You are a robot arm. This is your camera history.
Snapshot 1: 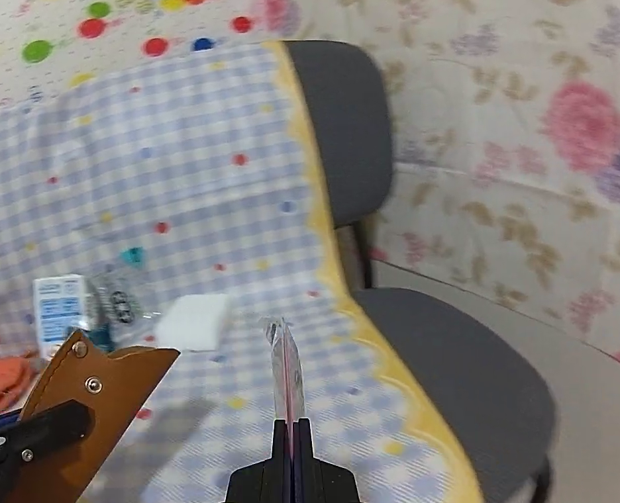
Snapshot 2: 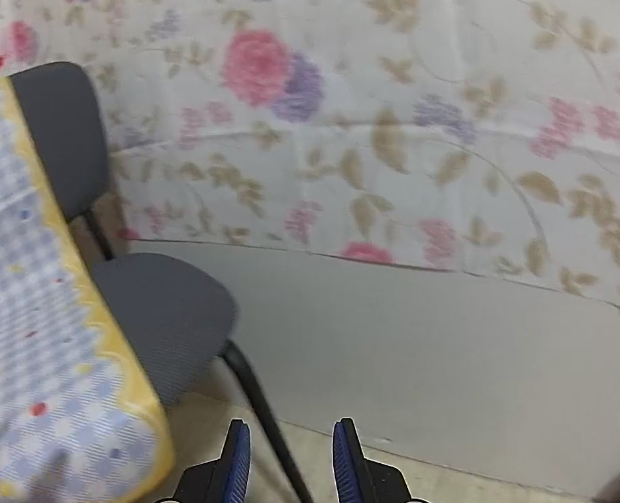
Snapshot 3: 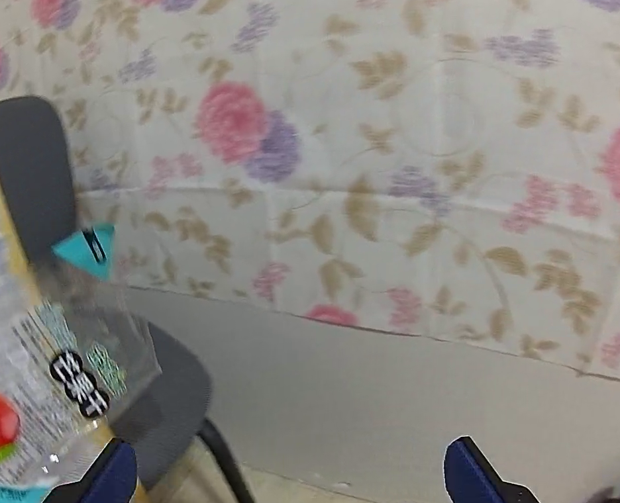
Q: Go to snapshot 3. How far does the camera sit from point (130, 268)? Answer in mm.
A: 678 millimeters
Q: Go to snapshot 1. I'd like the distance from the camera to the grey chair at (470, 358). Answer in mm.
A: 350 millimeters
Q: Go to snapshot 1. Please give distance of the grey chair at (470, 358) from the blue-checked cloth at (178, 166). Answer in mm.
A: 396 millimeters
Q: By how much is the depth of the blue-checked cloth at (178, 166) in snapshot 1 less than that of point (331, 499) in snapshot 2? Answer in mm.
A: 145 millimeters
